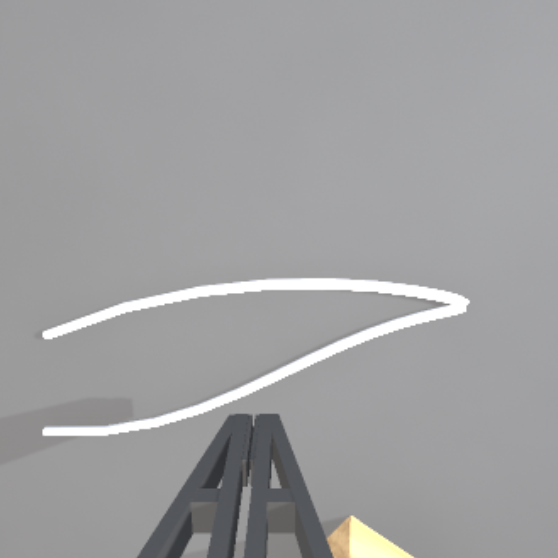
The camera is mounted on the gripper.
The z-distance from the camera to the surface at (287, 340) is 0.15 m.
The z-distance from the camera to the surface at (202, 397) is 0.16 m.
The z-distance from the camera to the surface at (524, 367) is 0.14 m.
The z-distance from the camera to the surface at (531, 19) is 0.11 m.
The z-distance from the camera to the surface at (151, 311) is 0.15 m.
